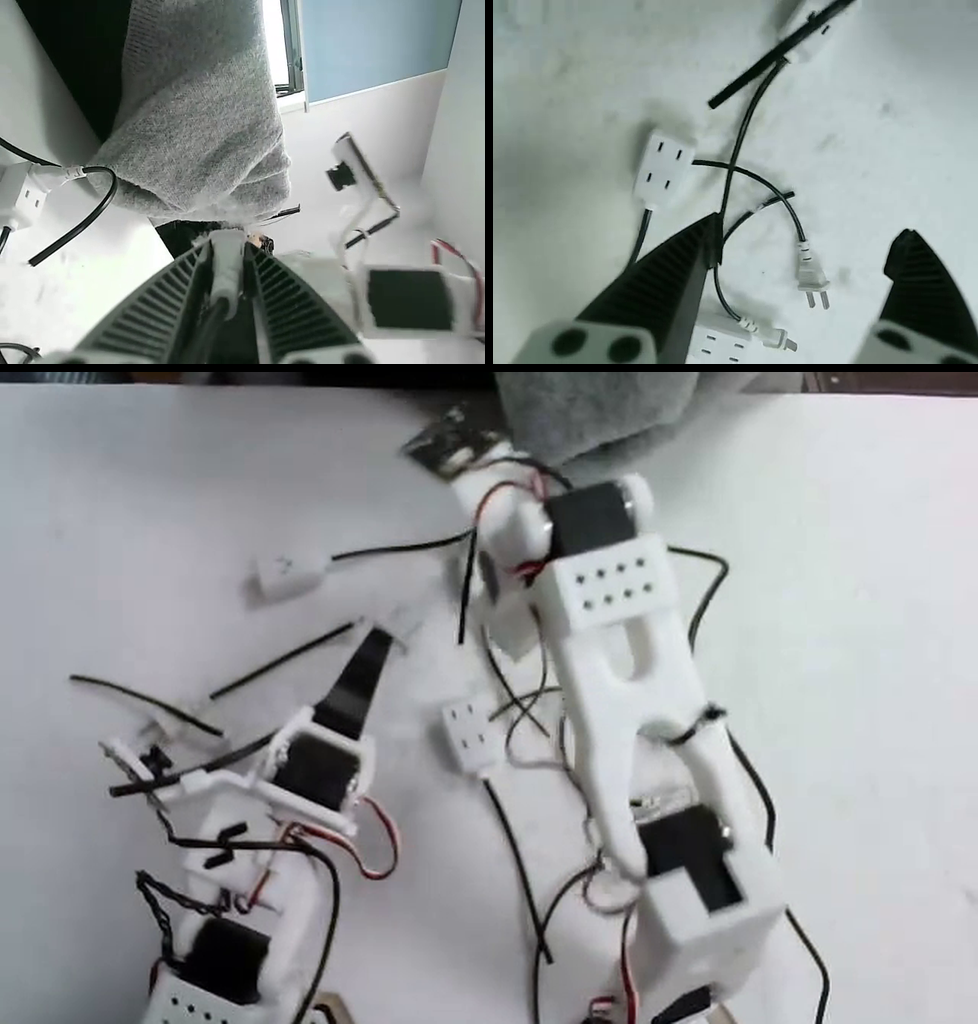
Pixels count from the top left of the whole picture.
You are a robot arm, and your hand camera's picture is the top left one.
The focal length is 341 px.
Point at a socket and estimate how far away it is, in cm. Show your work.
Location: (19, 195)
Edge pixels: (23, 163), (23, 228)
Apparent size = 228 - 163 = 65 px
True size ≈ 5.6 cm
Distance = focal length · true size / apparent size = 341 · 5.6 / 65 = 29.4 cm
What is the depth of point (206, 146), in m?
0.394
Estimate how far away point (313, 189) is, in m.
3.072
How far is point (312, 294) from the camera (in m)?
0.099
